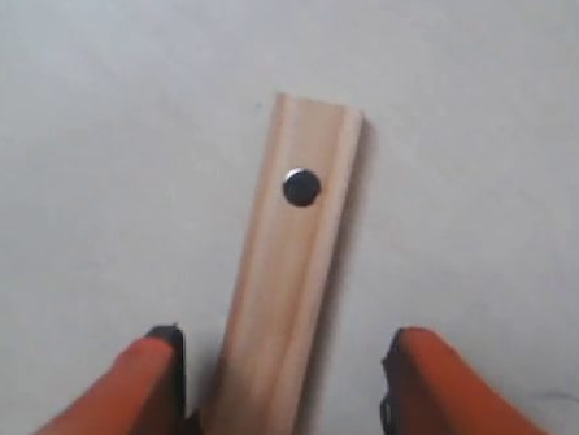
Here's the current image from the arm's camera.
How far from the camera would you say pixel (110, 52) is?
Options: 4.4 centimetres | 13.0 centimetres | 2.5 centimetres | 7.5 centimetres
13.0 centimetres
Using depth, how far is pixel (83, 372) from pixel (316, 155)?
Options: 11.9 centimetres | 6.8 centimetres | 2.3 centimetres | 3.9 centimetres
6.8 centimetres
Say the depth of pixel (474, 88).
Options: 25.7 centimetres | 6.0 centimetres | 53.2 centimetres | 12.5 centimetres
12.5 centimetres
How far is pixel (316, 155) from where the picture was taken?
Options: 4.6 centimetres | 19.1 centimetres | 7.4 centimetres | 11.9 centimetres
11.9 centimetres
